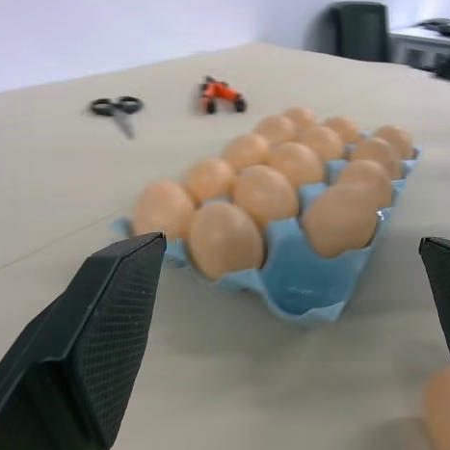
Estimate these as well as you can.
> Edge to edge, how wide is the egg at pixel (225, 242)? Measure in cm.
3.8
